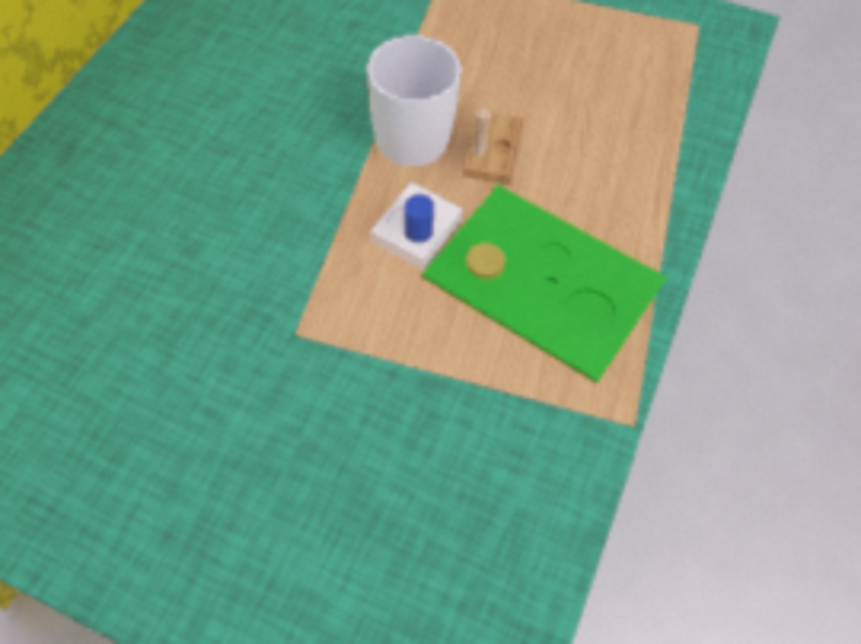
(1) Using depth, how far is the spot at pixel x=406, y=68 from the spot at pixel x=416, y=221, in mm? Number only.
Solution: 207
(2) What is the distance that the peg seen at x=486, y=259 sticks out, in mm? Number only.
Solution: 8
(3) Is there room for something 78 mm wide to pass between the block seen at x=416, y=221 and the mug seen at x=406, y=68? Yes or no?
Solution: no
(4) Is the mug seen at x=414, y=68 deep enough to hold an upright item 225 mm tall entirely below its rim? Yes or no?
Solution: no
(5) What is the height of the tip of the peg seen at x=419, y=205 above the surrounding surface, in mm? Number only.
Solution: 44
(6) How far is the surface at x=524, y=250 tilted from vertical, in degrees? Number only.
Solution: 89
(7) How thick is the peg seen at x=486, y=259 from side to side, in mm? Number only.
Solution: 39
